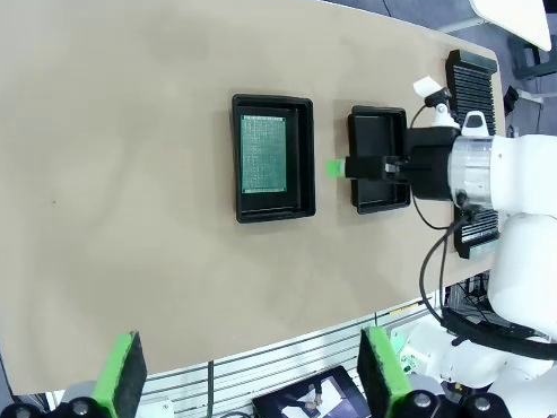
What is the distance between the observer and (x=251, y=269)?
63.6cm

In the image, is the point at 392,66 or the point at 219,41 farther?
the point at 392,66

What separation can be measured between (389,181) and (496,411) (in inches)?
16.89

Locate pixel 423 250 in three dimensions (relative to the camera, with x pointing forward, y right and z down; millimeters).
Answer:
(846, 316, 89)

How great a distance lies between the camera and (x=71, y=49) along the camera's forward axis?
0.470 metres

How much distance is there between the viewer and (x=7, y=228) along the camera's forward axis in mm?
447

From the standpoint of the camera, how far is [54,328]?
48.6cm

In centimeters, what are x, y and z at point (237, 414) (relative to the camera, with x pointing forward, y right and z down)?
(80.0, -8.3, 44.4)

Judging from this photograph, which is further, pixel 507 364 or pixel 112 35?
pixel 507 364

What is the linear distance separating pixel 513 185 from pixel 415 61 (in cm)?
50.3

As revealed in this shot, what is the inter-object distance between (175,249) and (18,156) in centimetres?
25.7

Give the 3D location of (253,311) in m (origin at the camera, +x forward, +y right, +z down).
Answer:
(0.643, -0.039, 0.165)

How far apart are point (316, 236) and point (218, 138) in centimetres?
24.0

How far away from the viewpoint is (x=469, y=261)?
947 mm

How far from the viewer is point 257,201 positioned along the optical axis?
0.631 metres

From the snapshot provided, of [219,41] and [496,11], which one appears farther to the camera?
[496,11]

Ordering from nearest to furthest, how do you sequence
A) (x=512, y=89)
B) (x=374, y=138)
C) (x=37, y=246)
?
(x=37, y=246) < (x=374, y=138) < (x=512, y=89)

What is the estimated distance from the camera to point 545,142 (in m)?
0.365

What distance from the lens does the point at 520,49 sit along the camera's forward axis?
276.7cm

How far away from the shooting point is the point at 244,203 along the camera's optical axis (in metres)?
0.620

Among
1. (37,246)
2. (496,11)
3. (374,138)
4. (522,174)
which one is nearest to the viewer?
(522,174)

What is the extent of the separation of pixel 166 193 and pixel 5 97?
10.44 inches

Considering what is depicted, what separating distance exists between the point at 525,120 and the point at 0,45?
333.8 cm
